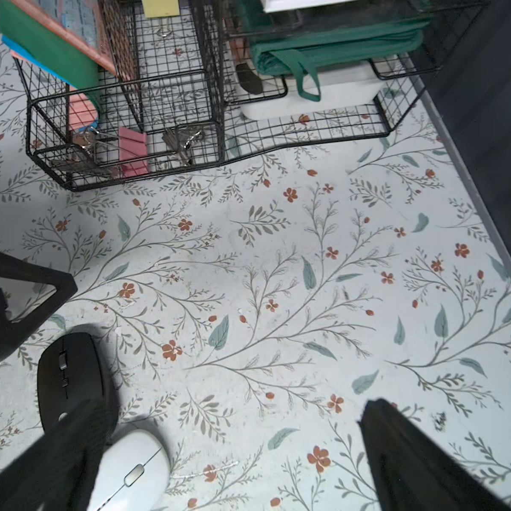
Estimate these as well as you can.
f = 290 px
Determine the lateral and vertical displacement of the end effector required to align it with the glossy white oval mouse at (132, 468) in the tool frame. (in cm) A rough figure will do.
9 cm left; 17 cm down
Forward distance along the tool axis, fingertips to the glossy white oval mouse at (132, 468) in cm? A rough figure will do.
7 cm
